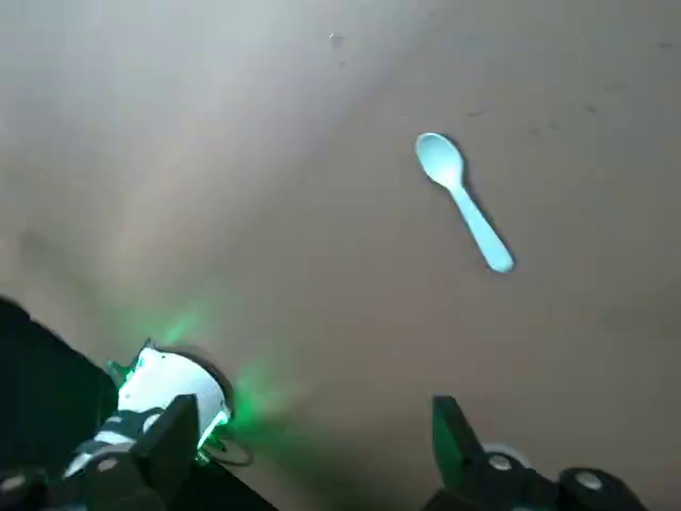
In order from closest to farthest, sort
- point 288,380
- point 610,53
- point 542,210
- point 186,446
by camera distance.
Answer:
point 186,446 → point 610,53 → point 542,210 → point 288,380

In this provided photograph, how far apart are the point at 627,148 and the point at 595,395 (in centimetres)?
26.8

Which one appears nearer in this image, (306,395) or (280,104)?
(280,104)

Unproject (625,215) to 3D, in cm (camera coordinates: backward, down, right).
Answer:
(-33.9, -3.5, 23.5)

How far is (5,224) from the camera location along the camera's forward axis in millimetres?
645

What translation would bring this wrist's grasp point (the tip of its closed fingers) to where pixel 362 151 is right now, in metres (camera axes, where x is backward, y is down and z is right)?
(-0.234, -0.154, 0.028)

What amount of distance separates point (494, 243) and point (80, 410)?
73.5cm

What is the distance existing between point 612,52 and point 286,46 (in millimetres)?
254

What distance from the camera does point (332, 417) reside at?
61.6 cm

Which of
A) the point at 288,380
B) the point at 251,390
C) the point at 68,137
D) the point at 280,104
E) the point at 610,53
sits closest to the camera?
the point at 610,53

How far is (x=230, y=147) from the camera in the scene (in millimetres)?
435

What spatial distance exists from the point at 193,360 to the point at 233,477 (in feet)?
1.052

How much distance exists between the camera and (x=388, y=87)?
351 millimetres

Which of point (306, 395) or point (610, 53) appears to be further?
point (306, 395)

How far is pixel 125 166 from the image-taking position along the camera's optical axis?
49.9cm

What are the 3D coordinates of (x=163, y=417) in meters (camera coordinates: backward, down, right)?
(-0.122, 0.048, -0.053)

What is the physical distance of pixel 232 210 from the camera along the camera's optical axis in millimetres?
478

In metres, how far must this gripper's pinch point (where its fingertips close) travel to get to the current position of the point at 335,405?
0.472

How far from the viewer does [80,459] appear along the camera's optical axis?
52.9 centimetres

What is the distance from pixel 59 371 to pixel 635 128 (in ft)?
2.928

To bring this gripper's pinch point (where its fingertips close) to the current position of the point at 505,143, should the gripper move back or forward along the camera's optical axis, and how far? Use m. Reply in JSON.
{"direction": "forward", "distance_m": 0.187}

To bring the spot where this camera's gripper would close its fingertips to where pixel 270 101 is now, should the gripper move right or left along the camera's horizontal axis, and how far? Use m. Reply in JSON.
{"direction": "left", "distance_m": 0.060}

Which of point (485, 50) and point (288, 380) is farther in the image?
point (288, 380)

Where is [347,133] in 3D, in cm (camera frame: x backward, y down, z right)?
(-38.5, -11.6, 0.5)

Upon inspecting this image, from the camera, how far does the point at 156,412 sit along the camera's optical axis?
0.583 metres

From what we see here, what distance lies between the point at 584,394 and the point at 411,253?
0.245m

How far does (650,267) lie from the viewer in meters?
0.354
